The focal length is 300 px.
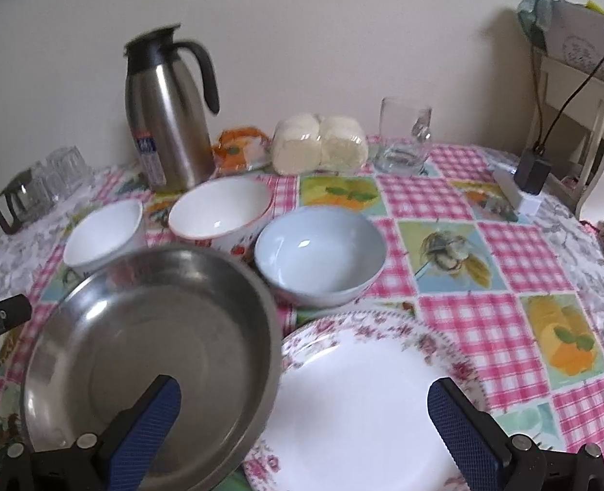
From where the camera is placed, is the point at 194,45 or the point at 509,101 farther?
the point at 509,101

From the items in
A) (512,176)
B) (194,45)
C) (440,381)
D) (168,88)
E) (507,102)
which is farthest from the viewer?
(507,102)

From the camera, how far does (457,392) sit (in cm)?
8.3

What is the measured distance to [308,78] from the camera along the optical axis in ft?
1.742

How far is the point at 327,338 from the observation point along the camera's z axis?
0.744ft

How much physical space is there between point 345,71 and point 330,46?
60 millimetres

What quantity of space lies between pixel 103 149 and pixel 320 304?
0.685 metres

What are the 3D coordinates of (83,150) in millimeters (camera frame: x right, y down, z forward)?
(-549, -267, 580)

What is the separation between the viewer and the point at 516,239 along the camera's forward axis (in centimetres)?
33.2

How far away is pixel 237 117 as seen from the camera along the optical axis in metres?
0.576

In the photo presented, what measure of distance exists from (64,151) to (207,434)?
699 mm

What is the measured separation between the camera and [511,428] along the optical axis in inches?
6.46

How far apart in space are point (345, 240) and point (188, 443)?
0.227m

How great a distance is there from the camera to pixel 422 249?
0.323 metres

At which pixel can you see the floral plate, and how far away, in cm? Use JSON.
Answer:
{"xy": [374, 429], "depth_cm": 17.8}

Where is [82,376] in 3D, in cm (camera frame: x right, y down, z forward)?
(-19.3, 10.5, 18.7)

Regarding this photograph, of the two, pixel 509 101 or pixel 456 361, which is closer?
pixel 456 361

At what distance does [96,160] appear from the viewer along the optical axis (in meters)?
0.602
